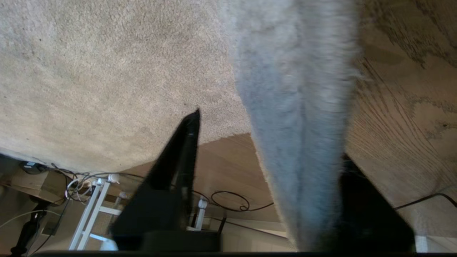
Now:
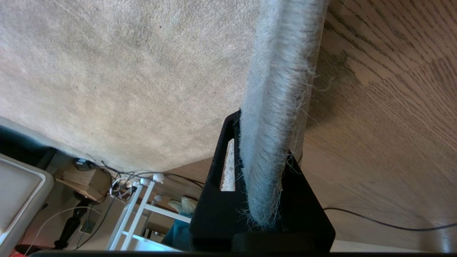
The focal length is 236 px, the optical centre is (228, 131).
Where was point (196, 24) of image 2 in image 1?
[78, 38]
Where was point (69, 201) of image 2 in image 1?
[26, 204]
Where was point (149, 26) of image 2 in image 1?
[27, 38]
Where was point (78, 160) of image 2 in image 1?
[26, 163]
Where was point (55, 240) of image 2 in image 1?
[12, 246]
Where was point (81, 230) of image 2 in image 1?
[44, 232]
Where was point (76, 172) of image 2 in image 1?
[26, 176]
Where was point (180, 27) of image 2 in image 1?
[62, 41]
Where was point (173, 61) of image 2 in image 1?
[73, 74]
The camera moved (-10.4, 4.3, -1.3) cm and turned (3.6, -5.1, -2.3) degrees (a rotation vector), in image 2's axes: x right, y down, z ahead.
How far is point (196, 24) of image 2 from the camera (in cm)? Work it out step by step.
Match in image 1: (78, 38)
Lens distortion: small
With the camera's turn undone = (78, 38) rotated by (-3.6, 5.1, 2.3) degrees = (112, 54)
Shift in x = 112 - 196 = -84 px
Pixels from centre = 112 - 228 = -116 px
Depth = (focal length * move right - pixels from centre * move ahead) / shift = (236 * (-10.4) - (-116) * (-1.3)) / (-84) = (-2454.4 - 150.8) / (-84) = -2605.2 / (-84) = 31.0 cm
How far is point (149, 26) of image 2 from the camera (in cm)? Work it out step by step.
Match in image 1: (27, 38)
Lens distortion: small
With the camera's turn undone = (27, 38) rotated by (-3.6, 5.1, 2.3) degrees = (68, 53)
Shift in x = 68 - 149 = -81 px
Pixels from centre = 68 - 228 = -160 px
Depth = (focal length * move right - pixels from centre * move ahead) / shift = (236 * (-10.4) - (-160) * (-1.3)) / (-81) = (-2454.4 - 208) / (-81) = -2662.4 / (-81) = 32.9 cm
